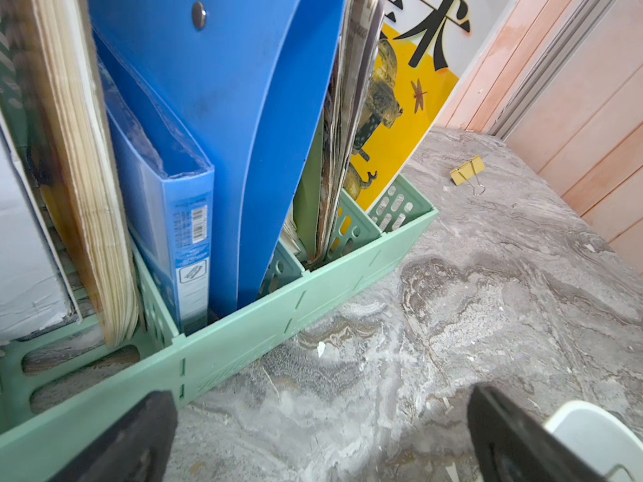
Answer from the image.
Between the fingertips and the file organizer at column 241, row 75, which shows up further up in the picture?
the file organizer at column 241, row 75
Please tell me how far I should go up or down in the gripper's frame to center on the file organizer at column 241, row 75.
up by 0.082 meters
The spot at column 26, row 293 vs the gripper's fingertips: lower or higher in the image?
higher
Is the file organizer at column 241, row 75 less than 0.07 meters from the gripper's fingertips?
no
